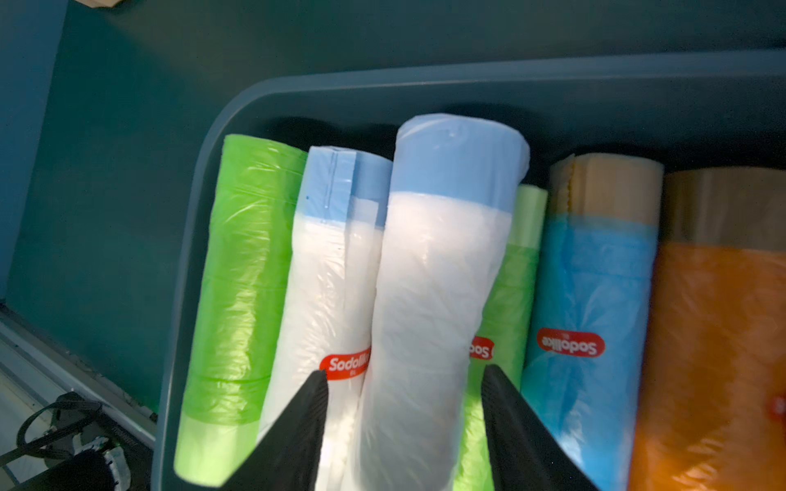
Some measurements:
(1) Compared with the jaws, is the white roll at x=342, y=201 on the left or the right?
a. right
b. left
Solution: b.
(2) vertical offset of the white roll at x=342, y=201 from the tool axis in the gripper's frame?
a. 0.049 m down
b. 0.049 m up
Solution: b.
(3) Depth reading at the white roll at x=342, y=201?
a. 0.073 m
b. 0.113 m
Solution: b.
